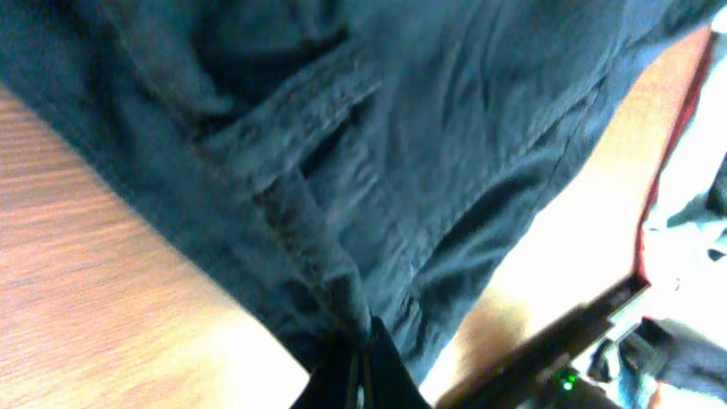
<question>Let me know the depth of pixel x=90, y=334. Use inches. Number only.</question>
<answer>4</answer>
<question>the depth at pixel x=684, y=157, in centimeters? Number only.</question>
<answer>33</answer>
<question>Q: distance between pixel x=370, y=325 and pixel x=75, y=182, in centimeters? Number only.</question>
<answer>8</answer>
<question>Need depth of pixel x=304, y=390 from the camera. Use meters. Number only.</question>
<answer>0.06</answer>
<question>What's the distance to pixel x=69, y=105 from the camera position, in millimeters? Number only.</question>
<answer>88</answer>
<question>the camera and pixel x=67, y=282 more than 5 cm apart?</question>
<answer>Yes.</answer>
